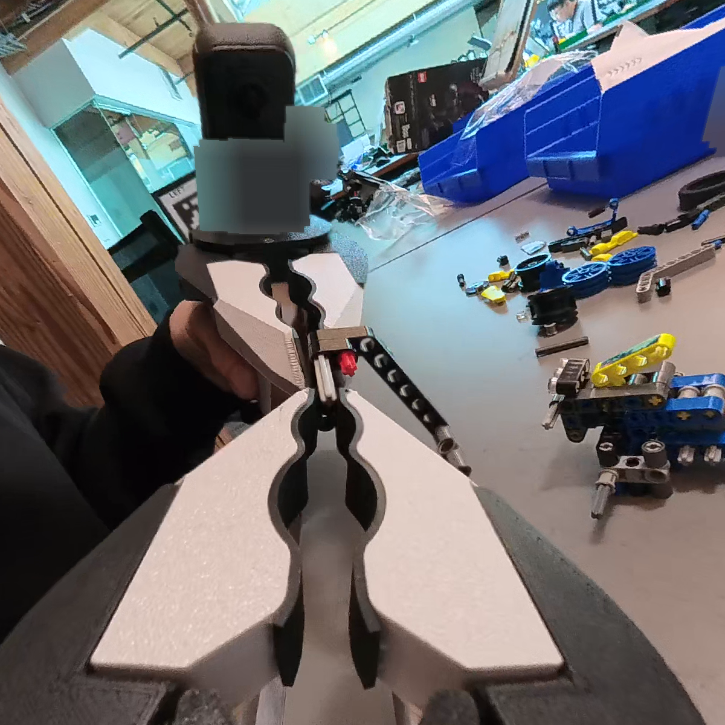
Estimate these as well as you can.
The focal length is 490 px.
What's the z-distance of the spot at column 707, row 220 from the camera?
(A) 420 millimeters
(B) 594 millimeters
A
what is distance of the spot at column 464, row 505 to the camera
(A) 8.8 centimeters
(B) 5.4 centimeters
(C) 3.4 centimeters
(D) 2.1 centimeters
A
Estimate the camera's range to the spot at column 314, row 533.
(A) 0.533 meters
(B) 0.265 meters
B
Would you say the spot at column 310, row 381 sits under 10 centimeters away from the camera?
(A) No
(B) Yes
A
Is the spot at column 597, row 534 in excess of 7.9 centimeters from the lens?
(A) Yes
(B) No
A
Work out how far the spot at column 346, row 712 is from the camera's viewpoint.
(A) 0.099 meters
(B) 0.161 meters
B
